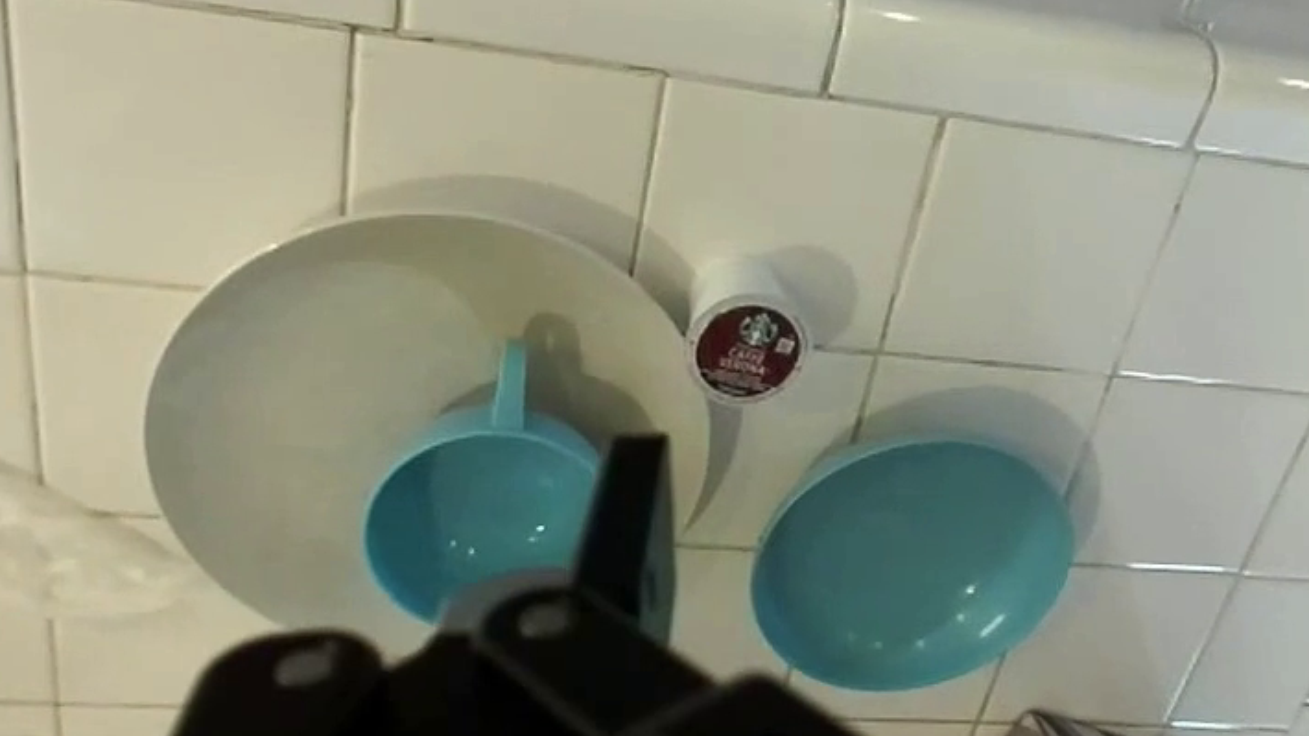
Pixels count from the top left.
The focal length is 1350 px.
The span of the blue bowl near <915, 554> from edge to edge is 14 centimetres.
